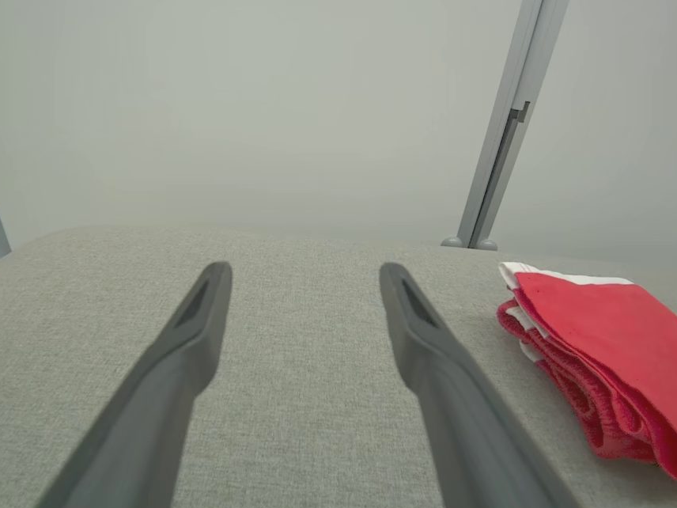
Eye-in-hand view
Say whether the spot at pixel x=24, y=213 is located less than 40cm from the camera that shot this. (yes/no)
No.
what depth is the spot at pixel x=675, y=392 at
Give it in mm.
Approx. 228mm.
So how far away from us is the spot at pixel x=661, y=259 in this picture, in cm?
Approx. 80.8cm.
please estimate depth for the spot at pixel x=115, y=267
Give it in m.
Approx. 0.376m.
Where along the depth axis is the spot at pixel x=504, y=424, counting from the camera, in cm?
Approx. 6.3cm.
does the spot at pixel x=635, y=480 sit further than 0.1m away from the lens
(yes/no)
Yes.
